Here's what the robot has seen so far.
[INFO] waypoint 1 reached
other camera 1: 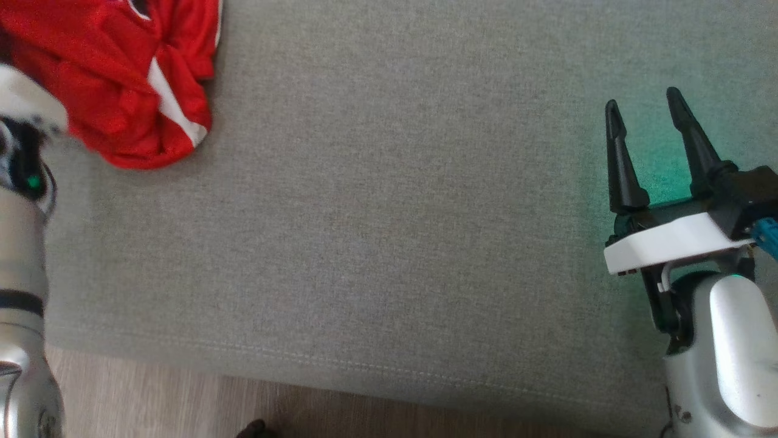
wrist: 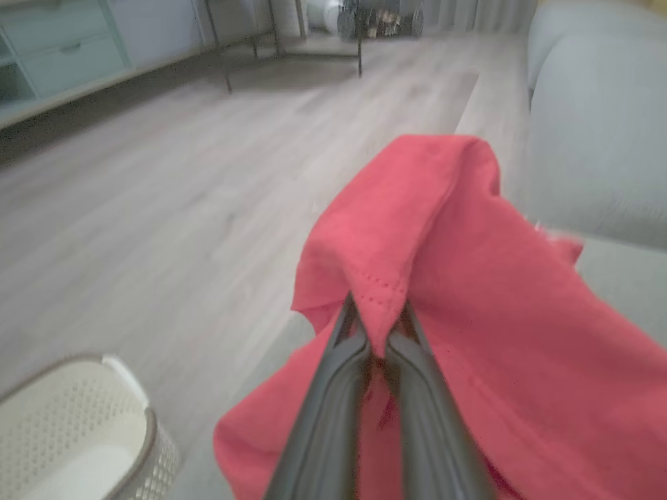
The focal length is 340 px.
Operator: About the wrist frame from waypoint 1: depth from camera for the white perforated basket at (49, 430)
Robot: ~21 inches
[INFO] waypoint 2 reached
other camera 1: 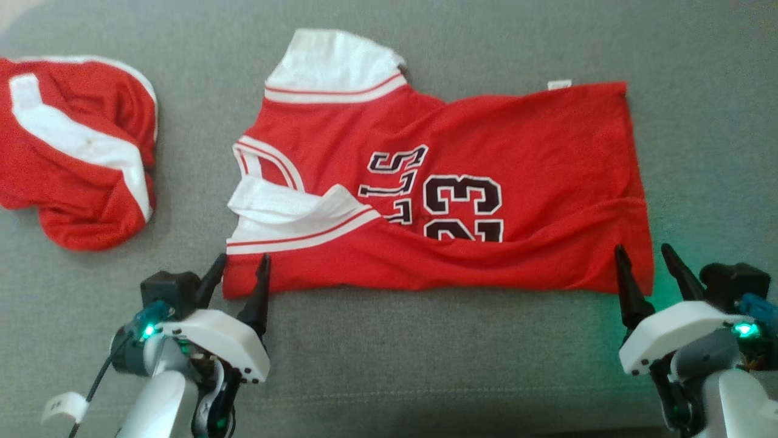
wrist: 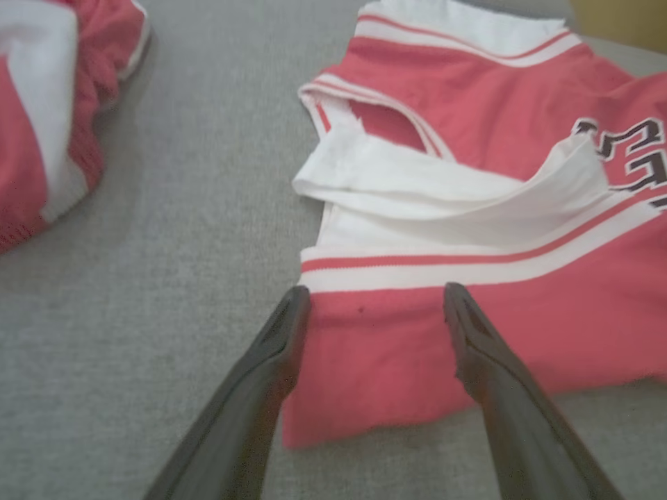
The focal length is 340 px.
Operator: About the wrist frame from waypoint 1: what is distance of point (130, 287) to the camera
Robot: ~33 inches
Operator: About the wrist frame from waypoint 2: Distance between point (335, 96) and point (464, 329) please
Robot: ~6 inches
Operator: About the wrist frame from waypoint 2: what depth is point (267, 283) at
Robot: ~5 inches
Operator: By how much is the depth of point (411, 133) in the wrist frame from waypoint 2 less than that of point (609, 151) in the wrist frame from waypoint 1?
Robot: 11 inches
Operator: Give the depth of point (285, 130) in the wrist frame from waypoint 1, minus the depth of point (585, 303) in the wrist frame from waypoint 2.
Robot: 52 inches
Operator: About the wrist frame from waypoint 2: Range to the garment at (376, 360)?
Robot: ~4 inches
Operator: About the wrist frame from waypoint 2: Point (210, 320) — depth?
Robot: ~5 inches
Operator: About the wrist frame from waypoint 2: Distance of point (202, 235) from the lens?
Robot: ~5 inches
